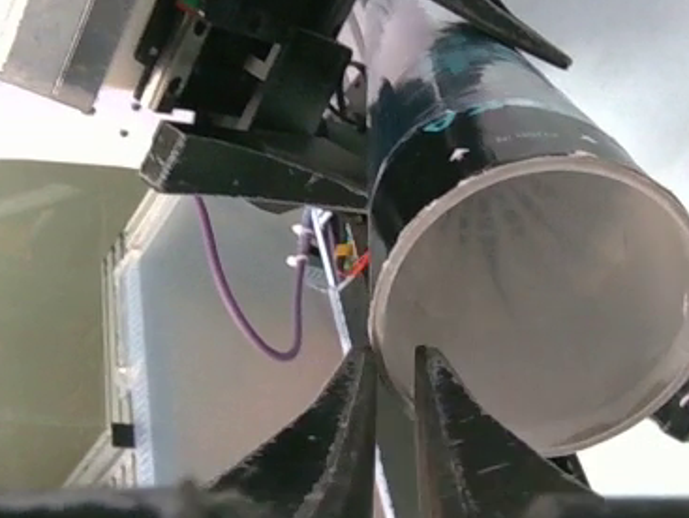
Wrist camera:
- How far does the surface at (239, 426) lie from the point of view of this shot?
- 662 mm
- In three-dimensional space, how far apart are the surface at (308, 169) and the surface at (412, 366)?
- 119 mm
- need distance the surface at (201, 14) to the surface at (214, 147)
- 40 mm
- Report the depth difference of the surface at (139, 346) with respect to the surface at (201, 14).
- 671 mm
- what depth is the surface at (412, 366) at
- 152 mm
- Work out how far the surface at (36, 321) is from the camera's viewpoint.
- 1578 mm
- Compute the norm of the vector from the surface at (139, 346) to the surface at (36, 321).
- 796 mm
